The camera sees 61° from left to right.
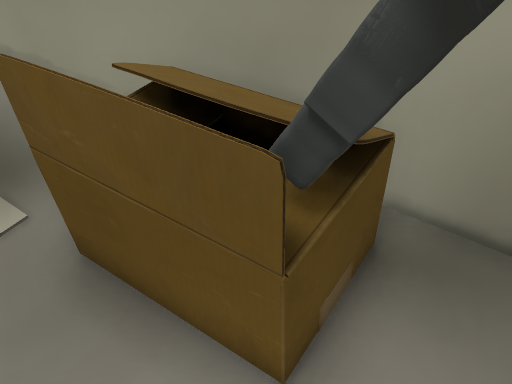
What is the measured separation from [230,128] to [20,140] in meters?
0.26

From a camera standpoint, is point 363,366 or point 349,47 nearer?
point 349,47

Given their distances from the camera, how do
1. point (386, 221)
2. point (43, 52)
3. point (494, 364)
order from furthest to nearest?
point (43, 52) → point (386, 221) → point (494, 364)

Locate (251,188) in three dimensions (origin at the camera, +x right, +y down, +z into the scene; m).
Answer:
(-0.002, -0.001, 0.166)

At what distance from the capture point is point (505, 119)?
28.6 cm

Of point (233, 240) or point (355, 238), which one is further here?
point (355, 238)

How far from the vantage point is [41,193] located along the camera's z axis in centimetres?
39.8

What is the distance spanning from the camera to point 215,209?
0.19 meters

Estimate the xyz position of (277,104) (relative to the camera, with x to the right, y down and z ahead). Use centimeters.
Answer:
(1.4, -5.6, 27.8)

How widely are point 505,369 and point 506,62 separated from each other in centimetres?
18.5

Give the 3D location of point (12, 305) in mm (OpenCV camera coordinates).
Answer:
(-173, 80, 307)

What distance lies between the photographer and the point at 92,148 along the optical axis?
0.23m

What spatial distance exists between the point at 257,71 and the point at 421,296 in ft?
0.76

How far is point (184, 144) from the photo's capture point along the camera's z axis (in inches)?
6.97

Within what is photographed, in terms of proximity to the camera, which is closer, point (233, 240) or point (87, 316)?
point (233, 240)

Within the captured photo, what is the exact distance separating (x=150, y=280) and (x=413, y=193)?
8.83 inches

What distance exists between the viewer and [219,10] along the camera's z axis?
377 millimetres

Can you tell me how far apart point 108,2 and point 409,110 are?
33.5cm

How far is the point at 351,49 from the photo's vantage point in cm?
13.8

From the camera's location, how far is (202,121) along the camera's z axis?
314 millimetres

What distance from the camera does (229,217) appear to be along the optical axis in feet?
0.61

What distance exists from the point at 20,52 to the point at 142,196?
56.0 centimetres

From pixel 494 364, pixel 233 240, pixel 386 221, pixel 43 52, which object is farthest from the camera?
pixel 43 52
